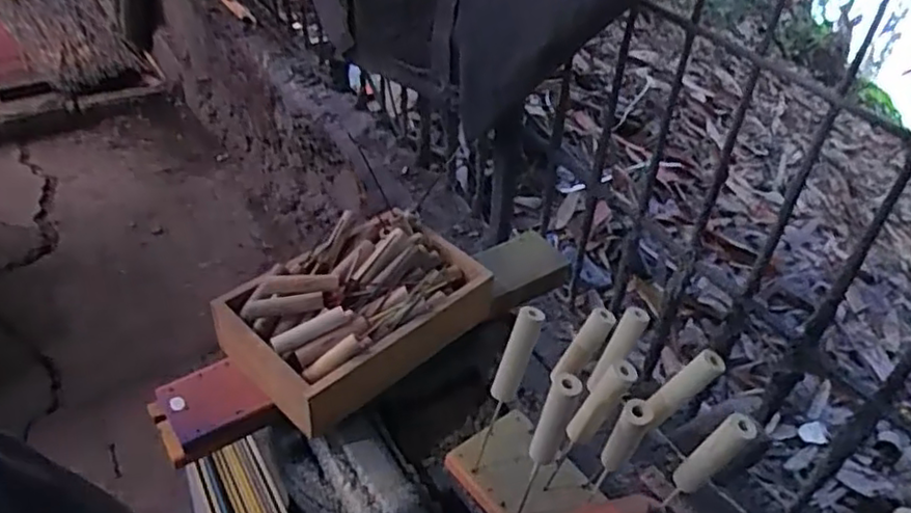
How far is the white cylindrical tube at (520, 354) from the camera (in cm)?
53.7
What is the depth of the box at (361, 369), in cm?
79.6
